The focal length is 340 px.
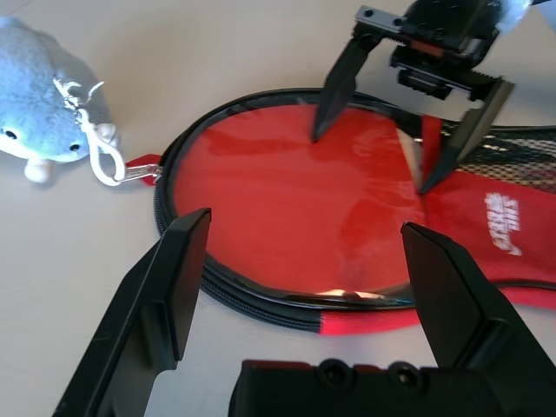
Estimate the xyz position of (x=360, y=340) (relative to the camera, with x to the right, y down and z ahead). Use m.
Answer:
(0.041, 0.065, 0.172)

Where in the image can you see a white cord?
(102, 157)

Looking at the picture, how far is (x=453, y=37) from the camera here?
203mm

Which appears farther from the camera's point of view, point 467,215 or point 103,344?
point 467,215

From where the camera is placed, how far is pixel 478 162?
0.717ft

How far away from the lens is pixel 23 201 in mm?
224

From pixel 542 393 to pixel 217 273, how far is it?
0.139m

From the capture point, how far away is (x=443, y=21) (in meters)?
0.208

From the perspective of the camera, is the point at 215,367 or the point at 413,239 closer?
the point at 413,239

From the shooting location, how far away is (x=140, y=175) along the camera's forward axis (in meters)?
0.224

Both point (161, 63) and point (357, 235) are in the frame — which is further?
point (161, 63)

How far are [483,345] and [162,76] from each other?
0.330m

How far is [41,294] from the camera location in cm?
18.3

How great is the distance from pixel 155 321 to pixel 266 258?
0.113 m

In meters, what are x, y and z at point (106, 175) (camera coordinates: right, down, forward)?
(-0.111, -0.023, 0.220)

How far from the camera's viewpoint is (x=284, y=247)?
193 millimetres

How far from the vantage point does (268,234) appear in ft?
0.648

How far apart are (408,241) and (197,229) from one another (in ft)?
0.232
